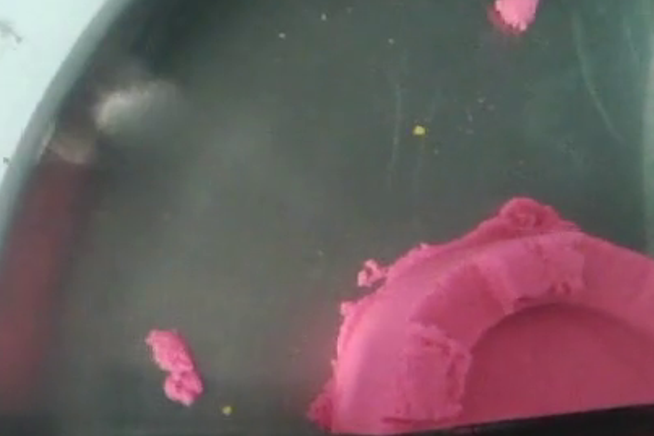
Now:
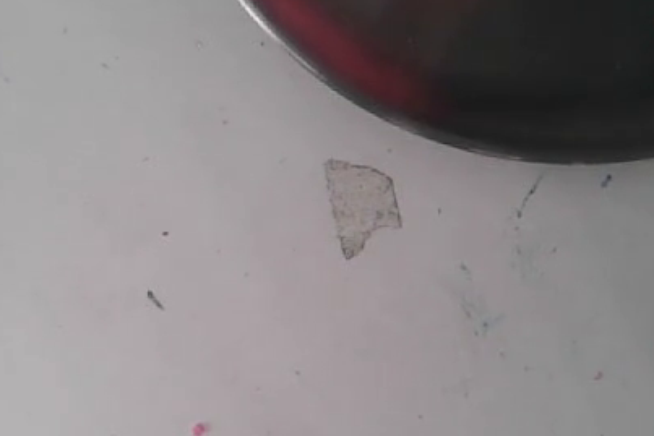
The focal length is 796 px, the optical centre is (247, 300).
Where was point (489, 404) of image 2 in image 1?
out of view
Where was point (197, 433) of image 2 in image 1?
out of view
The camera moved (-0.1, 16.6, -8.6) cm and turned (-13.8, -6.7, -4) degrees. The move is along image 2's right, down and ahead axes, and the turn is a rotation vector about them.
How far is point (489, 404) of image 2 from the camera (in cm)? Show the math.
Match in image 1: out of view, so can't triangulate
Depth by eye ~ 26.3 cm
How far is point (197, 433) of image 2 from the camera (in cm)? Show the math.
Match in image 1: out of view, so can't triangulate
Depth by eye ~ 26.2 cm
